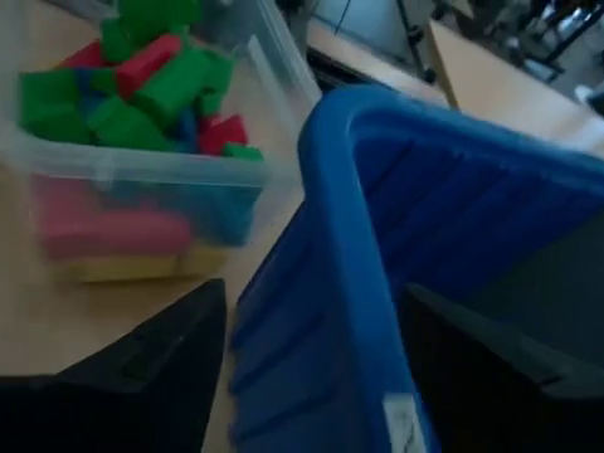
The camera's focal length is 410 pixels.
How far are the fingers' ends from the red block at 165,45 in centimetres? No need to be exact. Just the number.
25
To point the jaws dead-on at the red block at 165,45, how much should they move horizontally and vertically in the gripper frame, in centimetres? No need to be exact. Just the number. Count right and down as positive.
(-9, -8)
